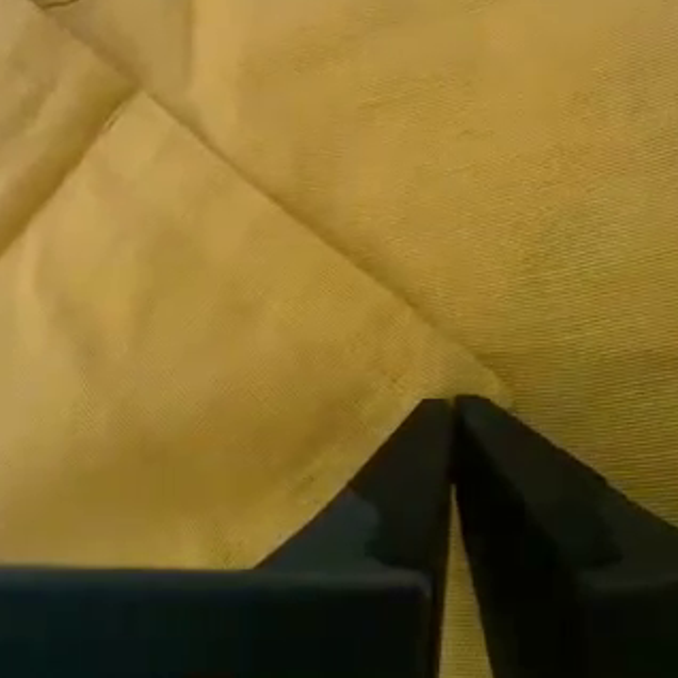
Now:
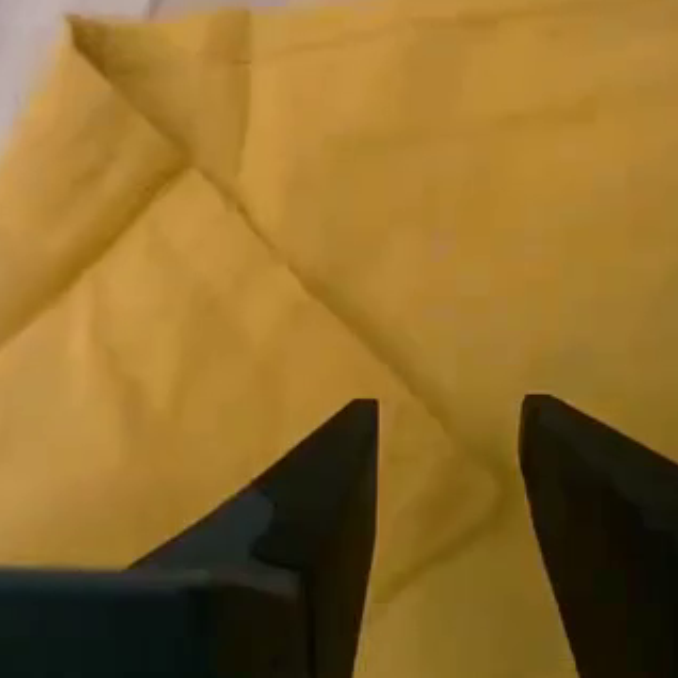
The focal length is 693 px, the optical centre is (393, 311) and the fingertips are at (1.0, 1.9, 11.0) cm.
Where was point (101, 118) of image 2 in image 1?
[32, 48]
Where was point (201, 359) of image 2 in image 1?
[164, 295]
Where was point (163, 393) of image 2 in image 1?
[125, 337]
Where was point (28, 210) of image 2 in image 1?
out of view
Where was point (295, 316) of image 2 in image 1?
[265, 237]
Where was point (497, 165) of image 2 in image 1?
[473, 45]
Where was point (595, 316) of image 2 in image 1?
[597, 194]
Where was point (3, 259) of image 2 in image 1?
out of view
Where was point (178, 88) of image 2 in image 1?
[113, 5]
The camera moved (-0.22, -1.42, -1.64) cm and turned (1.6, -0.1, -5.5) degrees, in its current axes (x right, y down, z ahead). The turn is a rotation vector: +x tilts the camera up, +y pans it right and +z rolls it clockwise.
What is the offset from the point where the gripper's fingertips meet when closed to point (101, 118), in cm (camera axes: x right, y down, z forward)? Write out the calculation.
In image 1: (32, 48)
Lens distortion: small
Without the rotation = (32, 48) rotated by (-1.6, 0.1, 5.5) degrees = (63, 37)
Shift in y = 37 - 118 = -81 px
Pixels from centre = 37 - 311 = -274 px
Depth = (focal length × move down - pixels from centre × move ahead) / shift = (693 × (-1.42) - (-274) × (-1.64)) / (-81) = (-984.06 - 449.36) / (-81) = -1433.42 / (-81) = 17.7 cm
Right of the camera = (x - centre x) × depth / focal length = (101 - 393) × 17.7 / 693 = -7.5 cm
Down from the camera = (y - centre y) × depth / focal length = (118 - 311) × 17.7 / 693 = -4.9 cm
From the fingertips = (right, down, depth) - fingertips = (-7.5, -4.9, 17.7) - (1.0, 1.9, 11.0) = (-8.5, -6.8, 6.7) cm
Between the fingers? no
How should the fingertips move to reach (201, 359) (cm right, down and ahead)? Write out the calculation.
In image 1: (164, 295)
Lens distortion: small
Without the rotation = (164, 295) rotated by (-1.6, 0.1, 5.5) degrees = (167, 293)
Shift in y = 293 - 359 = -66 px
Pixels from centre = 293 - 311 = -18 px
Depth = (focal length × move down - pixels from centre × move ahead) / shift = (693 × (-1.42) - (-18) × (-1.64)) / (-66) = (-984.06 - 29.52) / (-66) = -1013.58 / (-66) = 15.4 cm
Right of the camera = (x - centre x) × depth / focal length = (201 - 393) × 15.4 / 693 = -4.3 cm
Down from the camera = (y - centre y) × depth / focal length = (359 - 311) × 15.4 / 693 = 1.1 cm
From the fingertips = (right, down, depth) - fingertips = (-4.3, 1.1, 15.4) - (1.0, 1.9, 11.0) = (-5.3, -0.8, 4.4) cm
Between the fingers? no
